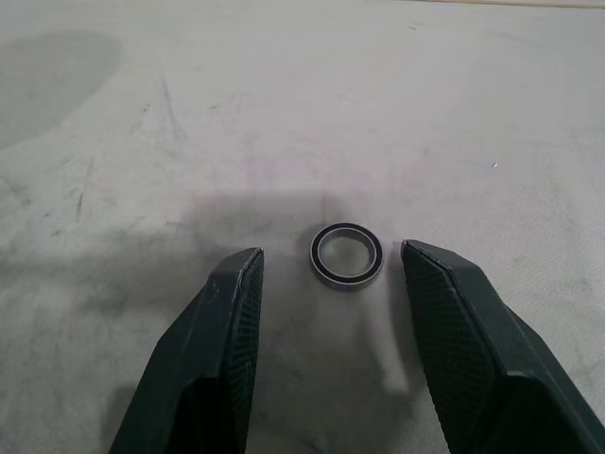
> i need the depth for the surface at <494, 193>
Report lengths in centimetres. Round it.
12
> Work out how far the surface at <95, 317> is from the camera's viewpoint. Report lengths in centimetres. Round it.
10
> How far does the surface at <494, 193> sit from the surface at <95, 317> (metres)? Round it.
0.13
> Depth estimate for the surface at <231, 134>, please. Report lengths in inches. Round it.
6
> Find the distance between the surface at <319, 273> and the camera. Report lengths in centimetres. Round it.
10
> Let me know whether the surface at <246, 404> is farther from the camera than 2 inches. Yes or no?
yes
